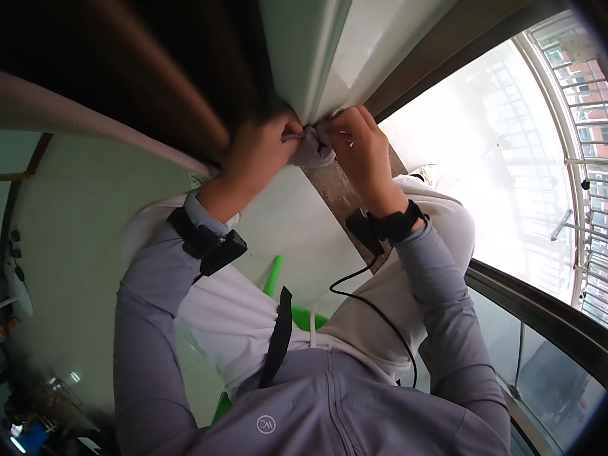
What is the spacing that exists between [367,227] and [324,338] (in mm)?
217

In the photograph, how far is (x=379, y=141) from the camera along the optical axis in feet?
0.781

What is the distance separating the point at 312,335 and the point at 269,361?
0.092 m

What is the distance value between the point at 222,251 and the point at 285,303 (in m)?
0.225

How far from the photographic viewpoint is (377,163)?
24.9cm

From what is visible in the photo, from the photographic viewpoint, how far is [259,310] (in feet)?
1.217

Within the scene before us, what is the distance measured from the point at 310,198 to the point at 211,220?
501 mm

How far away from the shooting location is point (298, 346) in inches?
14.74

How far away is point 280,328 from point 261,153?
0.296 meters

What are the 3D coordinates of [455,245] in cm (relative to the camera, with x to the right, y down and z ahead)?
(23.1, 2.6, 30.0)

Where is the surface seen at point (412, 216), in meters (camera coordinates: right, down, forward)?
(0.136, -0.015, 0.271)

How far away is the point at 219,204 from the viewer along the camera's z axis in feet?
0.816

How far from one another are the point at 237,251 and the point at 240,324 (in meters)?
0.131

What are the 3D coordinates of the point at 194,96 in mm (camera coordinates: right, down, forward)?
(-66, -82, 116)

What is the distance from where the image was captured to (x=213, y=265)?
0.942 ft

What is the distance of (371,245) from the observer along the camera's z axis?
1.069ft

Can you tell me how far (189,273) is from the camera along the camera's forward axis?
0.255 meters

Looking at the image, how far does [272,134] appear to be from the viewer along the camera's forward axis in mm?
229
